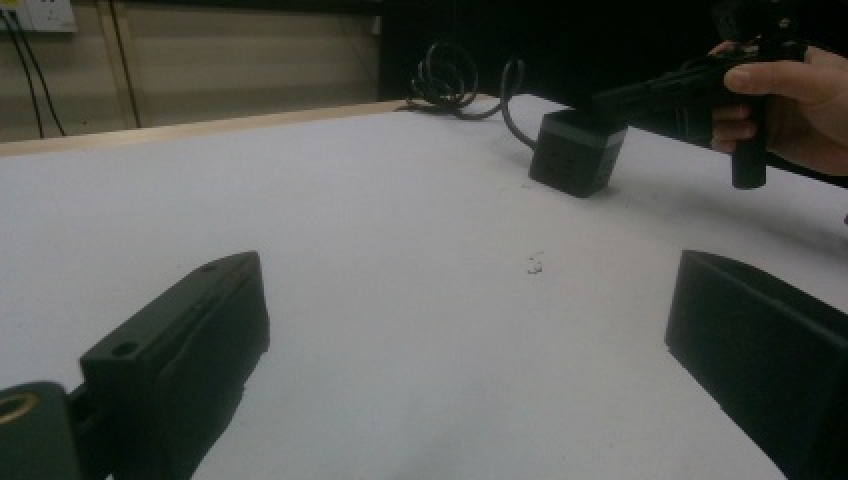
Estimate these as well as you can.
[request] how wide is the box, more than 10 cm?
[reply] No.
